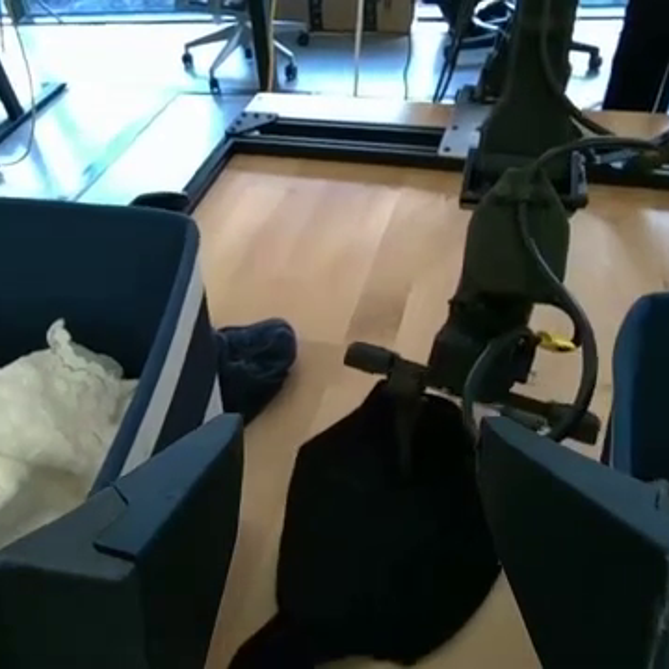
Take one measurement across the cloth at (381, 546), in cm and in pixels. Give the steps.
Actual size ≈ 15.4 cm
Edges: (286, 517), (494, 582)
Apparent size = sqrt((494 - 286)^2 + (582 - 517)^2) = 218 px
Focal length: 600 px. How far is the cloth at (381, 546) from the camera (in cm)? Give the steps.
Distance from the camera = focal length * actual size / apparent size = 600 * 15.4 / 218 = 42.4 cm
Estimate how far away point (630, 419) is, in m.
0.202
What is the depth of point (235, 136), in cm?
86.7
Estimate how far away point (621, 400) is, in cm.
20.5
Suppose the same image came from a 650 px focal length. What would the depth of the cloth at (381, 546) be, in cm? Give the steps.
Distance from the camera = focal length * actual size / apparent size = 650 * 15.4 / 218 = 45.9 cm
